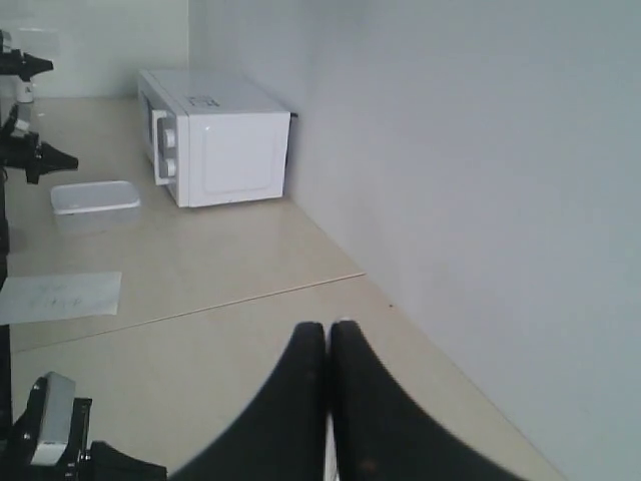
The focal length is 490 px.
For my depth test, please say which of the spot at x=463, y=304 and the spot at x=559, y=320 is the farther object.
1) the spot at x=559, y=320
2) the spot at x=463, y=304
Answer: 2) the spot at x=463, y=304
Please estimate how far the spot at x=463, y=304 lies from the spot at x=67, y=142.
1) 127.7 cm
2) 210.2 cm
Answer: 1) 127.7 cm
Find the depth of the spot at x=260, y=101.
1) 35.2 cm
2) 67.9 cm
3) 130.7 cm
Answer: 3) 130.7 cm
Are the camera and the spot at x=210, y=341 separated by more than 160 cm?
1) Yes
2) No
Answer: 2) No
